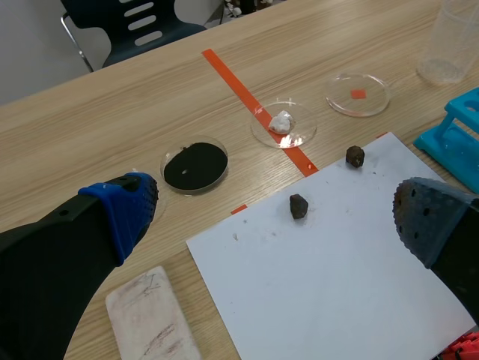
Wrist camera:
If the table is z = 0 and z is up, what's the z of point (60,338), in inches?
9.0
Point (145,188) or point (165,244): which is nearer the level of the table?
point (165,244)
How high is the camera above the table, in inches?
12.0
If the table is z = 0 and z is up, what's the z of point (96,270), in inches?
8.8
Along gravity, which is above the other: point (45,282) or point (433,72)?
point (45,282)
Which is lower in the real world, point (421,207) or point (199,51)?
point (199,51)
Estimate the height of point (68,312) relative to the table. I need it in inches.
9.0
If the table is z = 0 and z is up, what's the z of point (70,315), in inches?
8.9
